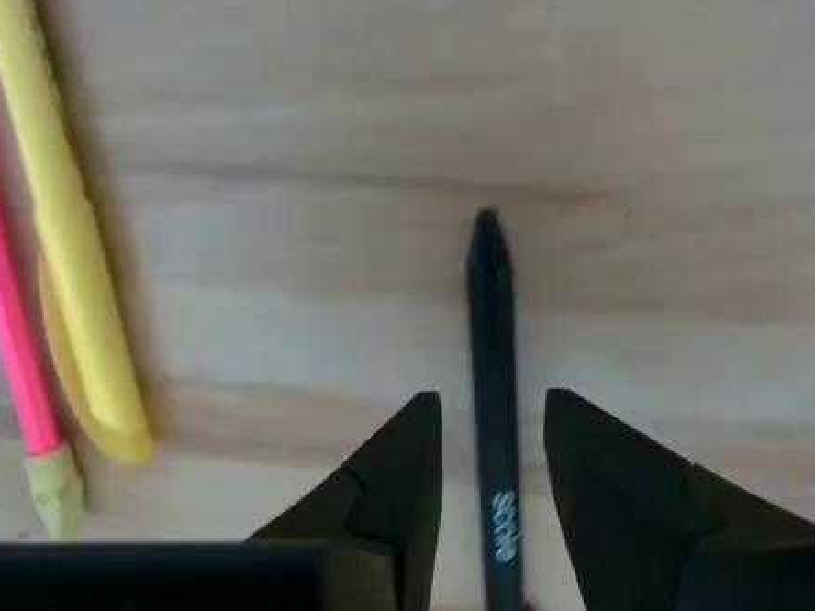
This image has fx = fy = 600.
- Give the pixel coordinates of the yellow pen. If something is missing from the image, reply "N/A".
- column 52, row 228
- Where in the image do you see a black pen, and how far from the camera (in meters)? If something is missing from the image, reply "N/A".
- column 491, row 336, 0.135 meters
